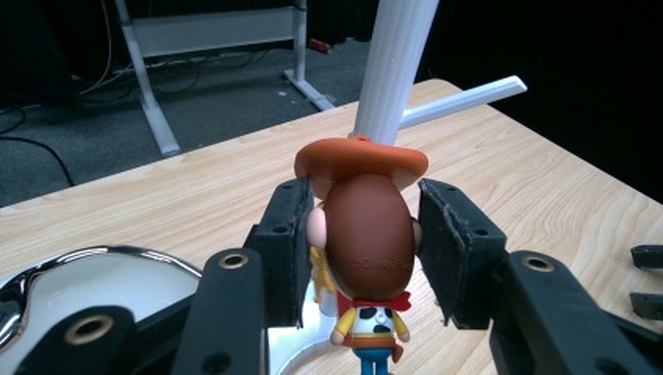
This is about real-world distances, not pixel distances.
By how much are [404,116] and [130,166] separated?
4.687 ft

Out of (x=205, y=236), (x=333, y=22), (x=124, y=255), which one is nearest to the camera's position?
(x=124, y=255)

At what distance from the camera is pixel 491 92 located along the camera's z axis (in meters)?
0.129

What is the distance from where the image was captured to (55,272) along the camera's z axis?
0.165m

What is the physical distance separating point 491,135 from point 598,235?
0.190m

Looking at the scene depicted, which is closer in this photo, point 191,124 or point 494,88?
point 494,88

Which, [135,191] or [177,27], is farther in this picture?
[177,27]

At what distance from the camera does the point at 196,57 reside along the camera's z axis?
1.949 metres

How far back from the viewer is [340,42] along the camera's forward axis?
8.004 feet

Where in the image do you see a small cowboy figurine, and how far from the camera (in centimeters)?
[365, 258], 7.7 centimeters

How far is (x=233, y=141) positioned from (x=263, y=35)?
141.7 cm

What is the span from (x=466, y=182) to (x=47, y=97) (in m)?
1.586

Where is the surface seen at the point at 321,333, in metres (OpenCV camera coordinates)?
(-0.008, 0.110, 0.256)

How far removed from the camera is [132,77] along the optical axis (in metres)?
1.766

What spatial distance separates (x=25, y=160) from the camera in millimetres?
1285

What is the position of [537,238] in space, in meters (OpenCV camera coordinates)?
(0.221, 0.054, 0.364)

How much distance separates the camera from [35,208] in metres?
0.323

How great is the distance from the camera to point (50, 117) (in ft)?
4.820
